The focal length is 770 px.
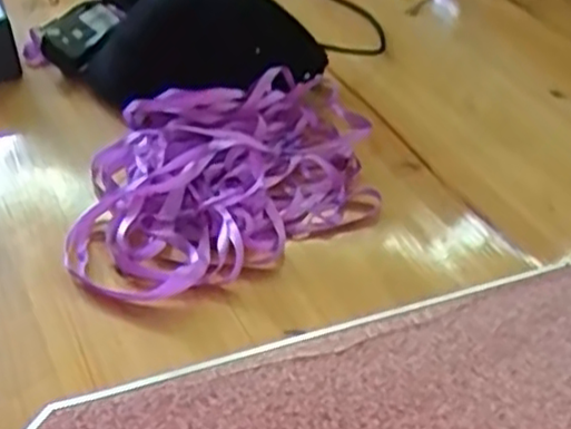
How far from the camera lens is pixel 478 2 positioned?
0.99 m

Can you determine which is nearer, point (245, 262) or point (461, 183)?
point (245, 262)

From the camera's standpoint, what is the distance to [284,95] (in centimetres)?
70.4

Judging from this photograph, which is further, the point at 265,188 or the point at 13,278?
the point at 265,188

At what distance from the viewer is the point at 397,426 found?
447 mm

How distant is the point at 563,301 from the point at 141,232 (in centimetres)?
31.4

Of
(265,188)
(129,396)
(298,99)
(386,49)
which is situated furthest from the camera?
(386,49)

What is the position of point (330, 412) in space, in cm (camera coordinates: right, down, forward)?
(2.7, 11.9, 45.3)

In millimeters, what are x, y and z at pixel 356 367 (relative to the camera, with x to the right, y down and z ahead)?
(45, 96, 480)

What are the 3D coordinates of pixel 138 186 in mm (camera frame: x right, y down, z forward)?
(-119, -22, 623)

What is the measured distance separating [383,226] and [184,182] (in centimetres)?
16.5

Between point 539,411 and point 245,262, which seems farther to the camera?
point 245,262

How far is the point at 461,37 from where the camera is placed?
906 millimetres

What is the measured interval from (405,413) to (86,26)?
514mm

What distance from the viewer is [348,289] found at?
0.59 m

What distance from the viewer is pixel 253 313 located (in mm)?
568

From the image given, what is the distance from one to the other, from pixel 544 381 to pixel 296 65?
378 millimetres

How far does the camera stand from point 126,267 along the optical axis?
57.9cm

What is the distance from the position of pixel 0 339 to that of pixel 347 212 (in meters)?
0.29

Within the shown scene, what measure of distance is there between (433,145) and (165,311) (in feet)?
1.01

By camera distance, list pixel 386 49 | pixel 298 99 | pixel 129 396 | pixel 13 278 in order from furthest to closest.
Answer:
pixel 386 49 → pixel 298 99 → pixel 13 278 → pixel 129 396

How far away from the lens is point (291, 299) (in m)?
0.58

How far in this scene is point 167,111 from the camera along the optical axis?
676 mm
